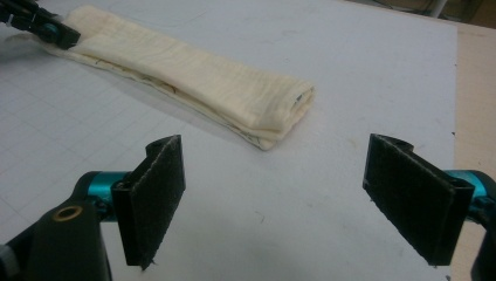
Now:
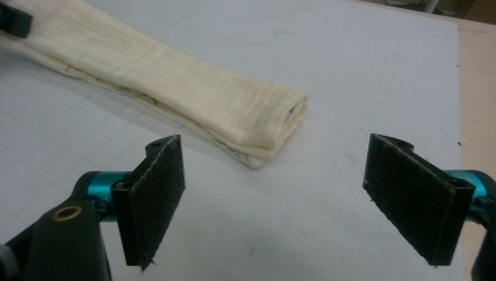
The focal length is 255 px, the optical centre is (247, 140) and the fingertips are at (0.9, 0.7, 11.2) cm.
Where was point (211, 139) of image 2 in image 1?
[225, 124]
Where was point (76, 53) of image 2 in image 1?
[106, 48]
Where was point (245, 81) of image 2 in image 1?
[256, 73]
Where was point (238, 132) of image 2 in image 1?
[250, 117]
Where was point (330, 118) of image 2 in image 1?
[334, 109]
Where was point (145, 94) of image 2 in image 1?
[166, 82]
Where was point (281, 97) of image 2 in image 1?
[290, 87]
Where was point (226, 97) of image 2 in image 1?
[239, 87]
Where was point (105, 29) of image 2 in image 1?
[134, 33]
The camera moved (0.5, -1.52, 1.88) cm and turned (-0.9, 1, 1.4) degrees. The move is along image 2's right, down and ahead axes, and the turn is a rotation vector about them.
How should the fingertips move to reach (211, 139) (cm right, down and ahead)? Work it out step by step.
Same point in image 1: (225, 124)
Lens distortion: small
Without the rotation = (225, 124) rotated by (0.9, -1, -1.4) degrees = (220, 121)
Disparity in y = 121 - 139 = -18 px
Pixels from centre = 121 - 140 = -19 px
Depth = (focal length × move down - pixels from centre × move ahead) / disparity = (255 × (-1.52) - (-19) × 1.88) / (-18) = (-387.6 - (-35.72)) / (-18) = -351.88 / (-18) = 19.5 cm
Right of the camera = (x - centre x) × depth / focal length = (211 - 247) × 19.5 / 255 = -2.8 cm
Down from the camera = (y - centre y) × depth / focal length = (139 - 140) × 19.5 / 255 = -0.1 cm
Offset = (right, down, depth) - fingertips = (-2.8, -0.1, 19.5) - (0.9, 0.7, 11.2) = (-3.7, -0.8, 8.3) cm
Is that point where the fingertips would close? no
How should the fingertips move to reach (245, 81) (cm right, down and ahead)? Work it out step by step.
Same point in image 1: (256, 73)
Lens distortion: small
Without the rotation = (256, 73) rotated by (0.9, -1, -1.4) degrees = (250, 69)
Disparity in y = 69 - 81 = -12 px
Pixels from centre = 69 - 140 = -71 px
Depth = (focal length × move down - pixels from centre × move ahead) / disparity = (255 × (-1.52) - (-71) × 1.88) / (-12) = (-387.6 - (-133.48)) / (-12) = -254.12 / (-12) = 21.2 cm
Right of the camera = (x - centre x) × depth / focal length = (245 - 247) × 21.2 / 255 = -0.2 cm
Down from the camera = (y - centre y) × depth / focal length = (81 - 140) × 21.2 / 255 = -4.9 cm
Offset = (right, down, depth) - fingertips = (-0.2, -4.9, 21.2) - (0.9, 0.7, 11.2) = (-1.1, -5.6, 10.0) cm
Is that point where the fingertips would close? no
